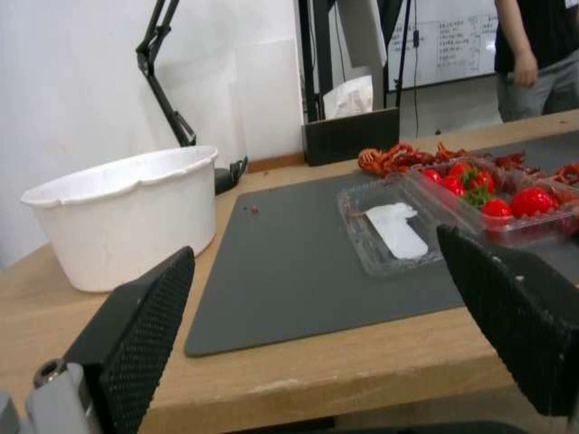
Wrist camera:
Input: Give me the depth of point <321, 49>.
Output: Roughly 88.5 cm.
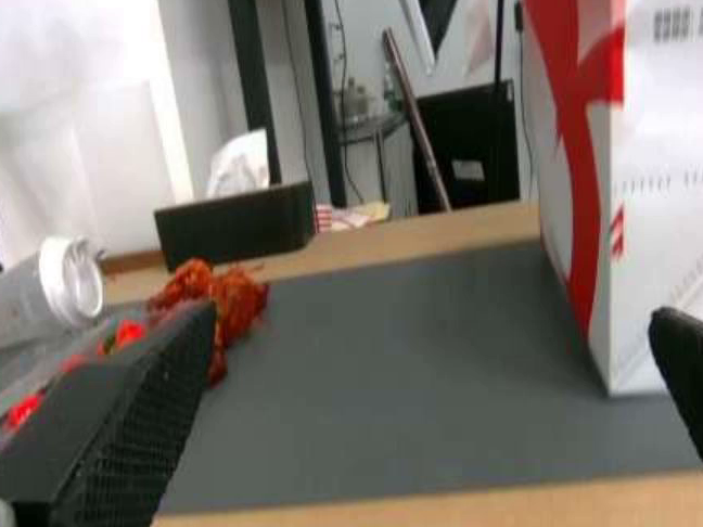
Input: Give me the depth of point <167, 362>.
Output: Roughly 10.0 cm.
